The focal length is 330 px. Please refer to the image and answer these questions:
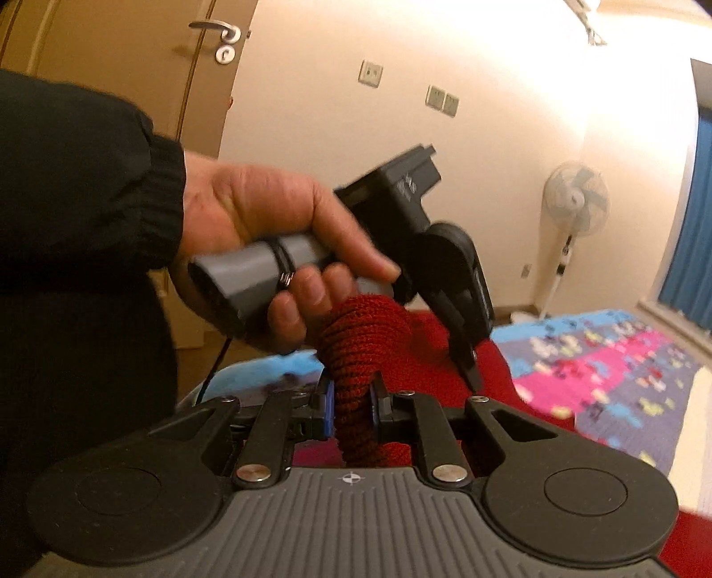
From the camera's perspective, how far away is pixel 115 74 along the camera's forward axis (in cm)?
58.7

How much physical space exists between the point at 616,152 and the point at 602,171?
0.19 metres

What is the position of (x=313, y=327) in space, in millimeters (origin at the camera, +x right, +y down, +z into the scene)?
(-21, 15, 173)

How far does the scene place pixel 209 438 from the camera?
6.7cm

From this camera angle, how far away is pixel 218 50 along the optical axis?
2.286ft

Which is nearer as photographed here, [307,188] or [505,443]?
[505,443]

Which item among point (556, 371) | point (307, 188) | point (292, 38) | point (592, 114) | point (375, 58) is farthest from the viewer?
point (592, 114)

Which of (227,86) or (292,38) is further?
(292,38)

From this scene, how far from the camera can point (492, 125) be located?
139.7 cm

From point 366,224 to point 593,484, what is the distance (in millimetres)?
190

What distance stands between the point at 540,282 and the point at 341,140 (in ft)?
5.79

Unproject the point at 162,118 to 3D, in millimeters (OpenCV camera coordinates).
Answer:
(-542, -509, 727)

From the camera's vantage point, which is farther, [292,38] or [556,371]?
[292,38]

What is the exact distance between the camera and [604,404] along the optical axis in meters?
0.45

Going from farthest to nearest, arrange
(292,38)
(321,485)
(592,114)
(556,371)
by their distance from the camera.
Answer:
(592,114), (292,38), (556,371), (321,485)

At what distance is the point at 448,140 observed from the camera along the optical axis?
1.34 meters

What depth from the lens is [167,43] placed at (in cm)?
61.6

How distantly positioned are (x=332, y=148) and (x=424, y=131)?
1.397 feet

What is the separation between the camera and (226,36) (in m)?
0.68

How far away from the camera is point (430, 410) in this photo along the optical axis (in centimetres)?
8.5

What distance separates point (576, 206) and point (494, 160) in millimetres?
619

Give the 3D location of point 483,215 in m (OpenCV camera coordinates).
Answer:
(0.683, -0.434, 1.631)

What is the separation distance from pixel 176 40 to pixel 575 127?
2.29 meters
